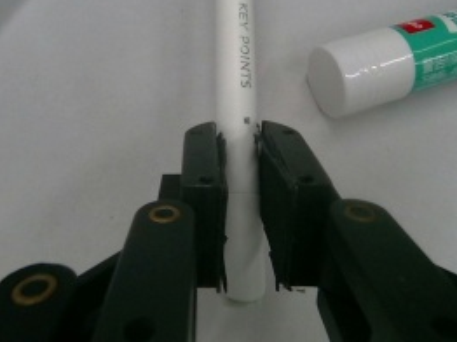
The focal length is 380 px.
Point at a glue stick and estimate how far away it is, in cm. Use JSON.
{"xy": [368, 67], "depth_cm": 12.0}
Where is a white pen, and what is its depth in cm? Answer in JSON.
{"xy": [243, 250], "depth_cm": 8.7}
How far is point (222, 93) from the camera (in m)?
0.096
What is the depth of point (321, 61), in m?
0.128
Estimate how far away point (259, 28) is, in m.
0.152
